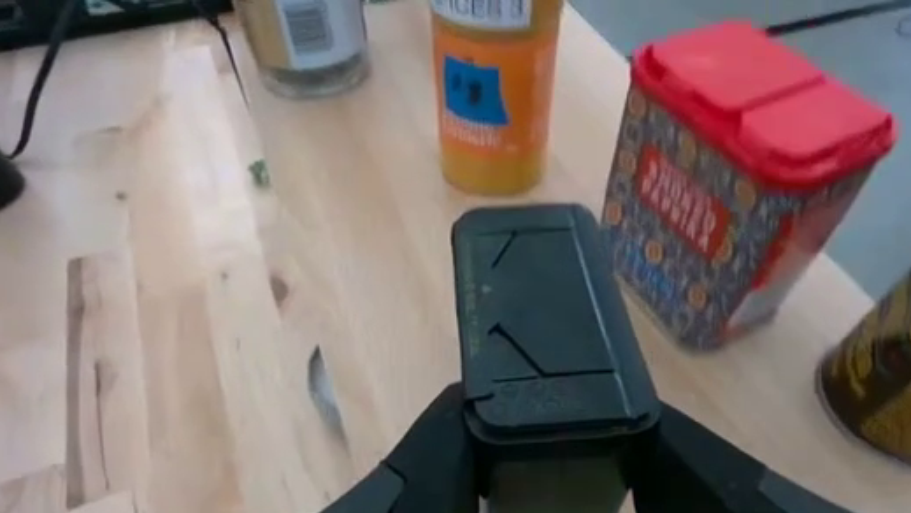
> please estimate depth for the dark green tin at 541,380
89 millimeters
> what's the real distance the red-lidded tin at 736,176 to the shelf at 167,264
397 millimeters
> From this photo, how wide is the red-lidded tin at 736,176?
72 millimeters
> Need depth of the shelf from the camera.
405 millimeters
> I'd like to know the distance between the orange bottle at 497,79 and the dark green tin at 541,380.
141 millimeters
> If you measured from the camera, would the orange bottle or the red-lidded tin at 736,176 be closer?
the red-lidded tin
